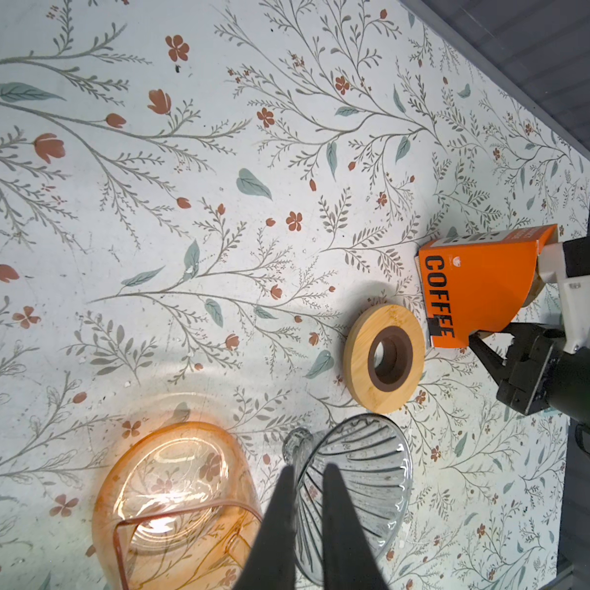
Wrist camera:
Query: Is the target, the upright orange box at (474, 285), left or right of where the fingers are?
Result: Right
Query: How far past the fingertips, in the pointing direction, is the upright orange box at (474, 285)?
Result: Approx. 233 millimetres
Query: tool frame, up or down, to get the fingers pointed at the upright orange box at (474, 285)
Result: Down
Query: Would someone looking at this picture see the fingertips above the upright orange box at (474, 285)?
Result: No
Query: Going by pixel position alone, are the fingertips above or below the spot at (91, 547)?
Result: Above
